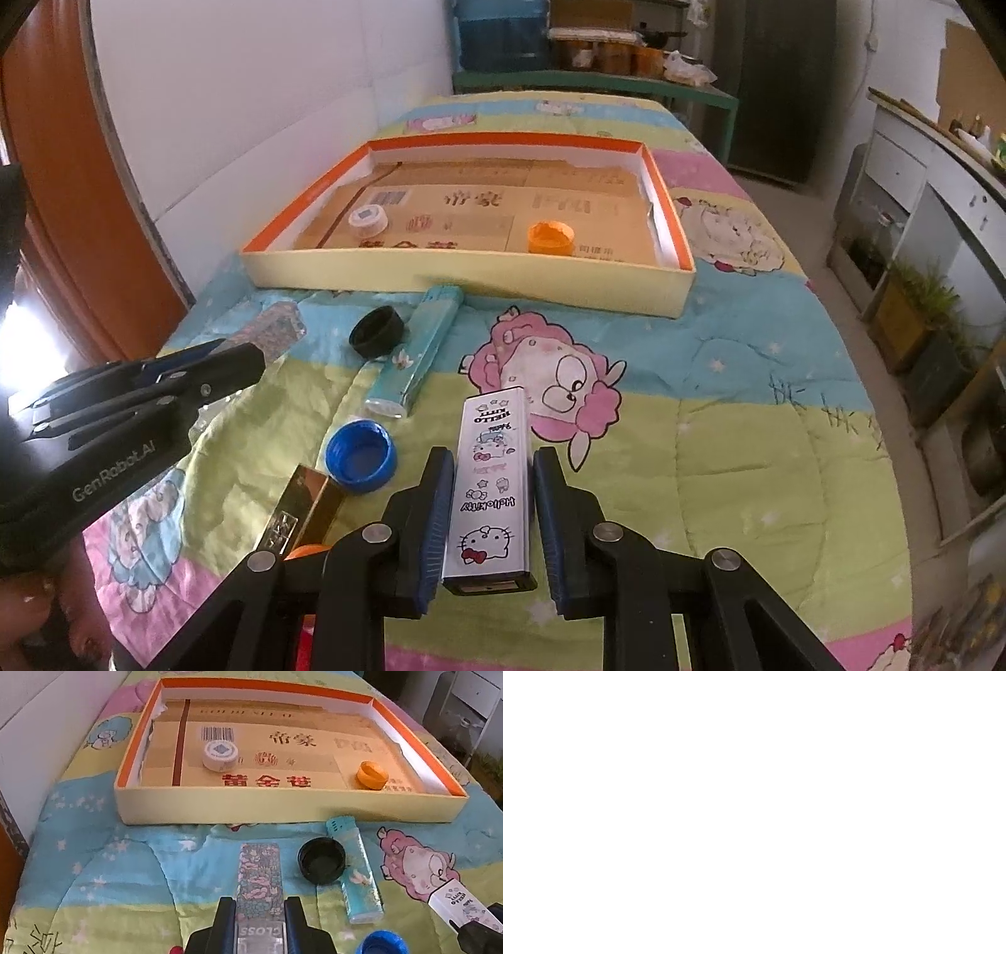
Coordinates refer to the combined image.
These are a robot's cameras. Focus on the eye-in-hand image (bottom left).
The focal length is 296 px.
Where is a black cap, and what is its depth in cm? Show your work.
Location: (322, 861)
Opposite edges: (320, 837), (323, 885)
Apparent span = sqrt((323 - 320)**2 + (885 - 837)**2) = 48 px
Real span ~ 3.1 cm
Depth = focal length * real span / apparent span = 296 * 3.1 / 48 = 19.1 cm
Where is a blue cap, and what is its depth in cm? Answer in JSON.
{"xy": [383, 952], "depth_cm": 15.0}
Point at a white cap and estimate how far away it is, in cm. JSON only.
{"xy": [220, 755], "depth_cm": 23.7}
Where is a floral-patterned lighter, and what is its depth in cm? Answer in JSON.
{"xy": [259, 885], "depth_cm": 12.6}
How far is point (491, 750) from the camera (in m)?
1.101
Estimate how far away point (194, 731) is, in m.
0.275
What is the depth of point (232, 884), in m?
0.173
